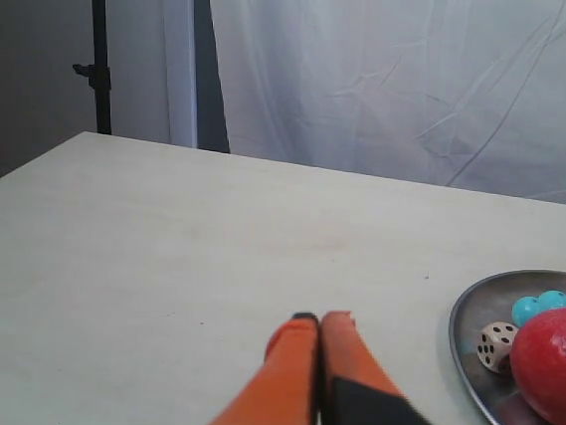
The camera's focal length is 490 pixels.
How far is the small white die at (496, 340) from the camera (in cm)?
37.8
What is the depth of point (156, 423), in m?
0.315
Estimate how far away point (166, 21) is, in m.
1.009
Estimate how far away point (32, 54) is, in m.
1.036
